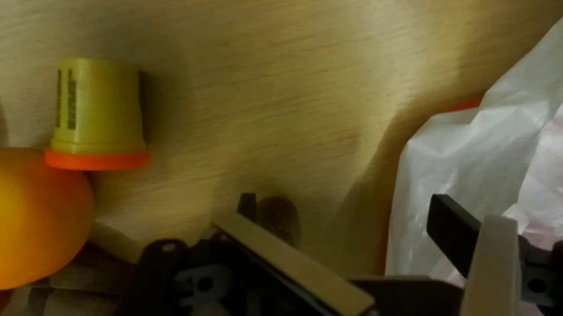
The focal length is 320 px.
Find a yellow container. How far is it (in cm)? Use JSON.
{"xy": [96, 141], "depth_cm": 15.7}
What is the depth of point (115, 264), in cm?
23.2
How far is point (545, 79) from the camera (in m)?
0.168
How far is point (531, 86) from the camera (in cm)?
17.1
